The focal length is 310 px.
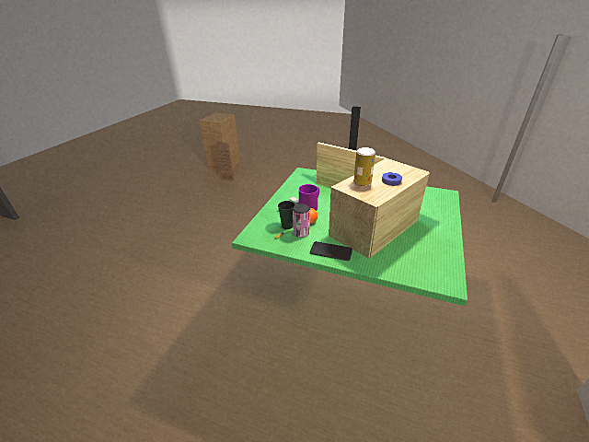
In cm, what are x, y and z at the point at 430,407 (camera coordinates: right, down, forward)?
(65.0, 89.2, 149.3)

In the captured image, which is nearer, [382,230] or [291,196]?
[382,230]

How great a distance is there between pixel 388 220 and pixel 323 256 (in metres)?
0.267

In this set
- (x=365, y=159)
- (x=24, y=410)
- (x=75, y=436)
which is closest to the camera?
(x=365, y=159)

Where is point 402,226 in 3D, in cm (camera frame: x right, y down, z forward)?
(42.8, 2.4, 123.3)

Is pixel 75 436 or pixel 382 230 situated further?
pixel 75 436

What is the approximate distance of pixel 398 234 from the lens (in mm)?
1231

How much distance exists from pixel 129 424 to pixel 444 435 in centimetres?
144.3

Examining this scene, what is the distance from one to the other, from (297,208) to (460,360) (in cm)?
129.0

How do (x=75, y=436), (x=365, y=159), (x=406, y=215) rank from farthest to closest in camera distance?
(x=75, y=436) → (x=406, y=215) → (x=365, y=159)

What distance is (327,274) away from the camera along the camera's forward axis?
2238 millimetres

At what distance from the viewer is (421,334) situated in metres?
1.820

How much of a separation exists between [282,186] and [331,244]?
52.6cm

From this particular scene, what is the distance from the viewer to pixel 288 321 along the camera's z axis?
1.913 meters

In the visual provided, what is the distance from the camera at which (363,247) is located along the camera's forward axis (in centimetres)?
113.0

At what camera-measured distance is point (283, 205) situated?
1286mm

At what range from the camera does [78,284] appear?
221.4 centimetres

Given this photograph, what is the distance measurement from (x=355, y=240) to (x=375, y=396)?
90.3 cm

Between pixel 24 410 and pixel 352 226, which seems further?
pixel 24 410

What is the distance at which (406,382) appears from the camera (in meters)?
1.593

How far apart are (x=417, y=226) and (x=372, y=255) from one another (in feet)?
0.959

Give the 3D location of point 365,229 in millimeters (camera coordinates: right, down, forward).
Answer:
(248, 30, 1084)

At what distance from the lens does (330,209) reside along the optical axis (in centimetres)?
117.5
